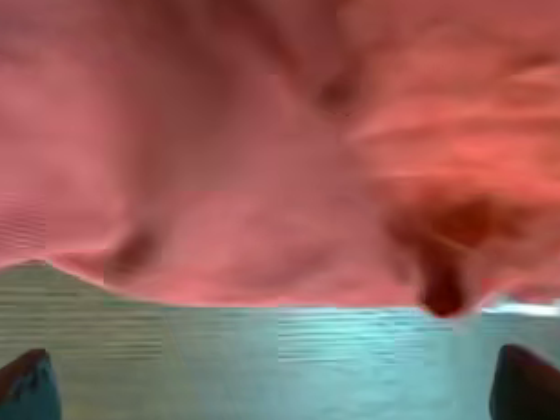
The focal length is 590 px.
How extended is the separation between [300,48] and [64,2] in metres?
0.05

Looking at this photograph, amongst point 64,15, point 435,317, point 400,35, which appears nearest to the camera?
point 64,15

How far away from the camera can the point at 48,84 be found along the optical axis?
11.2 cm

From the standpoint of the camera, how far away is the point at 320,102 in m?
0.13

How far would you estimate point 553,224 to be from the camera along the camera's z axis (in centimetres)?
16.9

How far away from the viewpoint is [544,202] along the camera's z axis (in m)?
0.16

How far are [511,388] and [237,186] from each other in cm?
7.0

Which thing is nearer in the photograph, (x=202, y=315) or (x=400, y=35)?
(x=400, y=35)

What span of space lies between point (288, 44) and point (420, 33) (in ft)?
0.10

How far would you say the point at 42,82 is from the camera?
111mm

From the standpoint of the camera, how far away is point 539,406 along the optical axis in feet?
0.27

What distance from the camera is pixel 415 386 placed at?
191mm

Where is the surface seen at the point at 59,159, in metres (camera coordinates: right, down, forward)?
(-0.045, -0.010, 0.120)

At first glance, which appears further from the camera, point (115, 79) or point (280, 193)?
point (280, 193)

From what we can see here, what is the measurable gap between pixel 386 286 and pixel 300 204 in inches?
1.48

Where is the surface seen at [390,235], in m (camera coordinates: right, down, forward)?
(0.028, 0.006, 0.154)

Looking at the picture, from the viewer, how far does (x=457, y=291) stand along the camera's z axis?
16.5cm

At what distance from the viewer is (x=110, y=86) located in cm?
11.5

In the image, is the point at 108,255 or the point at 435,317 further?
the point at 435,317

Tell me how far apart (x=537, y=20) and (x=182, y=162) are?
0.09m

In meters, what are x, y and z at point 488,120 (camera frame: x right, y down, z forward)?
(0.051, -0.022, 0.144)

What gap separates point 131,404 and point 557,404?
116mm

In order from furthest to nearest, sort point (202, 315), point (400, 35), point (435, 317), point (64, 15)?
point (435, 317) → point (202, 315) → point (400, 35) → point (64, 15)
